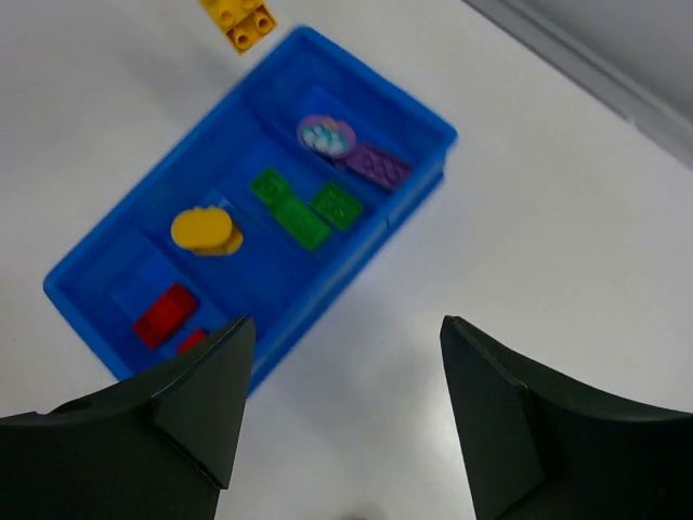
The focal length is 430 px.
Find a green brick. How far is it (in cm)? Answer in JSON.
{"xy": [332, 203], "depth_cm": 42.6}
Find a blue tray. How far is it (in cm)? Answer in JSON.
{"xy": [277, 282], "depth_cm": 43.3}
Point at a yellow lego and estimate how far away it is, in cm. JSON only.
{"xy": [244, 21], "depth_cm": 27.9}
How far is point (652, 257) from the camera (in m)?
0.403
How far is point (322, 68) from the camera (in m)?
0.438
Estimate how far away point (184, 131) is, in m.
0.493
